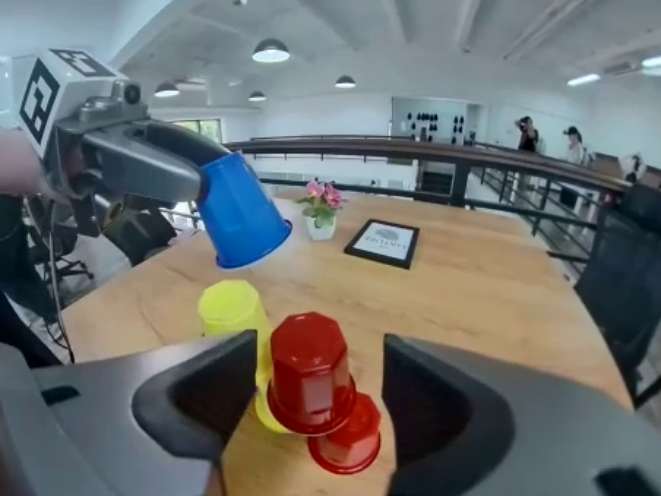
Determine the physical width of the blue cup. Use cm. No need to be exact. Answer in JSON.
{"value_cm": 5}
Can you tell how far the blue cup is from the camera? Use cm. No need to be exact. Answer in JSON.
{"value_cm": 15}
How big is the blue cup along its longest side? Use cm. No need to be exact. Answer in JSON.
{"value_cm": 8}
